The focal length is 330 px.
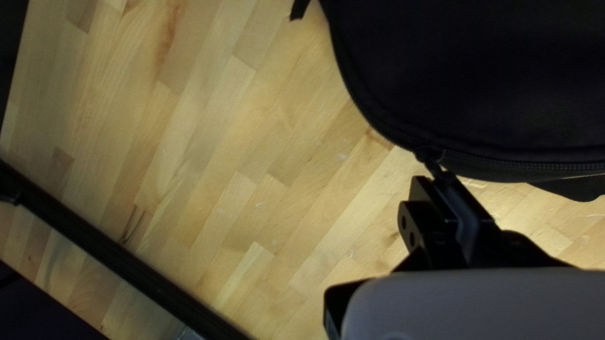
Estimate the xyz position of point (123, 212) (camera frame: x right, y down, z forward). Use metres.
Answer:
(-0.210, 0.042, 0.395)

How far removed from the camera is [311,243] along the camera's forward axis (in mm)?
345

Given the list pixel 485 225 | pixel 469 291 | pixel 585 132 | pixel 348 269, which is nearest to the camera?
pixel 469 291

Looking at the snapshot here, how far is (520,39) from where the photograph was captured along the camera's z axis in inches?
6.19

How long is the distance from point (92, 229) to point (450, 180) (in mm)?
420

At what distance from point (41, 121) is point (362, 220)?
1.246 feet

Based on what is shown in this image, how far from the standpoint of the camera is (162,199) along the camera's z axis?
0.375m

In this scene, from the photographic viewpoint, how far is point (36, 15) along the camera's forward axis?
0.343 m

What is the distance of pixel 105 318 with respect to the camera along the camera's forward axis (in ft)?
1.506

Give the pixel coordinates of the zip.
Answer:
[371,116]

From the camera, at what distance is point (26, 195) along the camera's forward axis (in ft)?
1.313

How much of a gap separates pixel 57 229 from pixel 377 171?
38.7 centimetres

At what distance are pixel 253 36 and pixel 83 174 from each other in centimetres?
26.5

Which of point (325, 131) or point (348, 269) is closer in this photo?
point (325, 131)

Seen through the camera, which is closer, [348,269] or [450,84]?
[450,84]

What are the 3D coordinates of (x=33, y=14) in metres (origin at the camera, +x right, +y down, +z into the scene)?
(-0.276, -0.169, 0.343)

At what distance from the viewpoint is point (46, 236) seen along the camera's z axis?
1.437ft

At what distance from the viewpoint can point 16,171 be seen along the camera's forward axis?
1.363 feet
